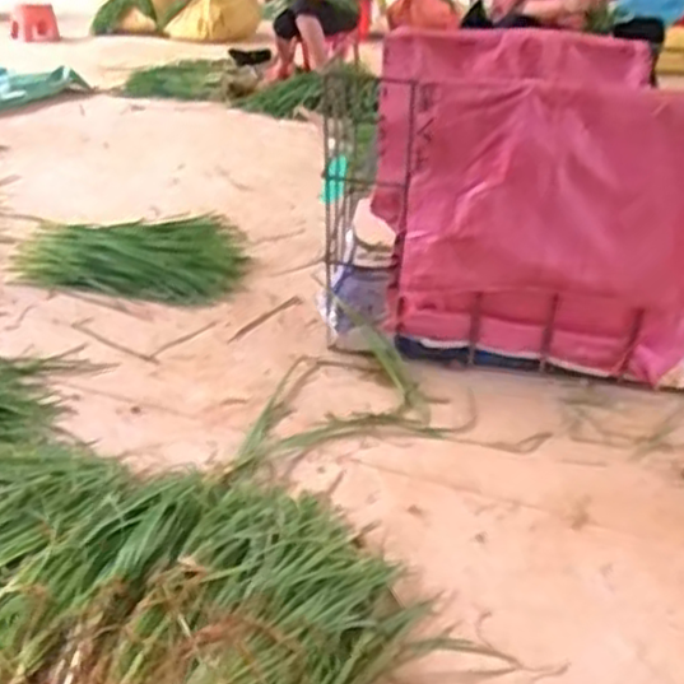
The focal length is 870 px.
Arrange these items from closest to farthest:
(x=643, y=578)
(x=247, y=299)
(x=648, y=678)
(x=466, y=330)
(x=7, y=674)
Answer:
(x=7, y=674), (x=648, y=678), (x=643, y=578), (x=466, y=330), (x=247, y=299)

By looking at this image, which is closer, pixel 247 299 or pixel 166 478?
pixel 166 478

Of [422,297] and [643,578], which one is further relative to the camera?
[422,297]

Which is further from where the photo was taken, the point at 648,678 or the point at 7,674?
the point at 648,678

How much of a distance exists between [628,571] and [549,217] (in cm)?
64.5

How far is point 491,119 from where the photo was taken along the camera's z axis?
155.5cm

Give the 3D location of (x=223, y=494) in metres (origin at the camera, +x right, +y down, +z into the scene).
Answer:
(-0.177, 0.228, 1.284)

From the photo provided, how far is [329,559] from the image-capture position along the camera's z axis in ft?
3.758

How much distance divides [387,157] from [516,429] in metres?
0.776

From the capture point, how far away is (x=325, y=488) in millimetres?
1401

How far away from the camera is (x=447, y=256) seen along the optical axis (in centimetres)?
166.9

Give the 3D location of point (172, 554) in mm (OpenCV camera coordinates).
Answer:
(-212, 267, 1071)

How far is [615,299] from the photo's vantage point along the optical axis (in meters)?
1.704

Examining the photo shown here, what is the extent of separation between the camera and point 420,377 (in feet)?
5.698

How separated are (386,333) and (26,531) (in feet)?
2.886

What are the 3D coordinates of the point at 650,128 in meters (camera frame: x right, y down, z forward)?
(0.508, -0.358, 1.555)

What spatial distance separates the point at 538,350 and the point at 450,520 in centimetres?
55.3

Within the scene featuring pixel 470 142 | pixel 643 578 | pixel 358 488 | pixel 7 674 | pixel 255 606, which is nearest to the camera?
pixel 7 674

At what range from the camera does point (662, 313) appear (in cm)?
169.8

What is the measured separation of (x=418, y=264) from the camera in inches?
65.84

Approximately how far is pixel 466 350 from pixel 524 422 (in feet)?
0.705

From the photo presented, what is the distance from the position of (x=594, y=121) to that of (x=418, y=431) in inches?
23.76

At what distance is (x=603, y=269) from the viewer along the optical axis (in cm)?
166.3
